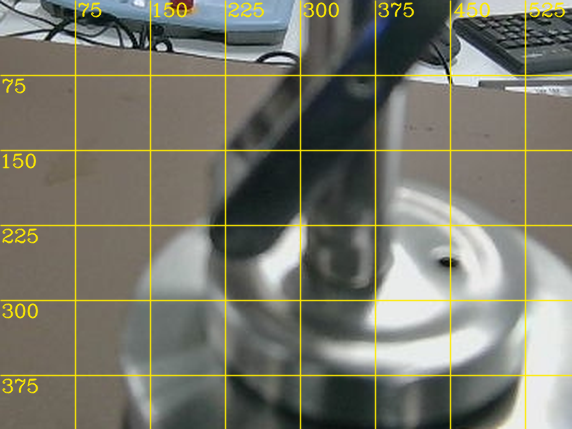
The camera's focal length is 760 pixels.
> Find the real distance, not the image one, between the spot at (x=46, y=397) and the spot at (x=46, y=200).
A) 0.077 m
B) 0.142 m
B) 0.142 m
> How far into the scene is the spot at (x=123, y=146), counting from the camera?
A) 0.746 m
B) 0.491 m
B) 0.491 m
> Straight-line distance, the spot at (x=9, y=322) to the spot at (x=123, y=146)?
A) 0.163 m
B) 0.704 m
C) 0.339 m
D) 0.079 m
A) 0.163 m
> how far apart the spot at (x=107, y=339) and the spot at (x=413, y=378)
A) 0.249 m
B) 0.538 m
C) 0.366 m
A) 0.249 m
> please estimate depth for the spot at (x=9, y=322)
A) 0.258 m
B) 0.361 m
B) 0.361 m
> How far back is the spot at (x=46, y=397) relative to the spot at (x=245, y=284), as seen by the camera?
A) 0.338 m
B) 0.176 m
B) 0.176 m
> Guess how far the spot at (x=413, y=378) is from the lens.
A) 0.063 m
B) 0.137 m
B) 0.137 m
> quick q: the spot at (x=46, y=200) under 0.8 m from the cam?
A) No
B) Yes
B) Yes
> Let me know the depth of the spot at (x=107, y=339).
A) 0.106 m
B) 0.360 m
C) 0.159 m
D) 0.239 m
B) 0.360 m
